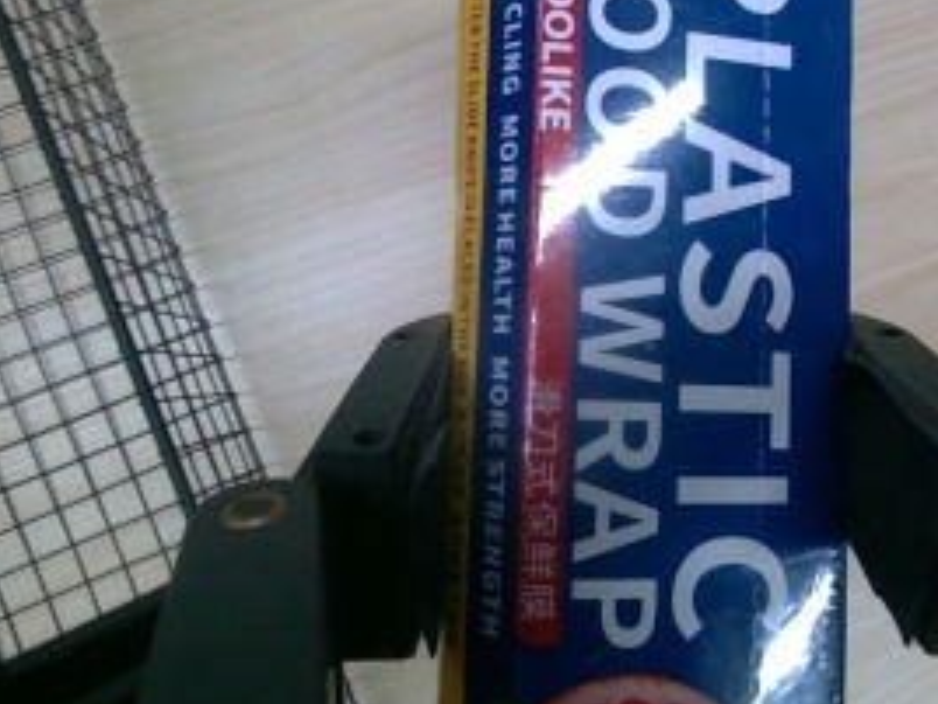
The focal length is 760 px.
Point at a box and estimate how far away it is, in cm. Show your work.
Pixel: (642, 625)
Endpoints: (455, 318), (844, 324)
Span in the image = sqrt((844 - 455)**2 + (324 - 318)**2) = 389 px
Real span ~ 4.7 cm
Depth = focal length * real span / span in the image = 760 * 4.7 / 389 = 9.2 cm
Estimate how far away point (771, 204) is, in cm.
9.4
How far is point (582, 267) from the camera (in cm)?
8.8
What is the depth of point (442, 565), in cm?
8.4
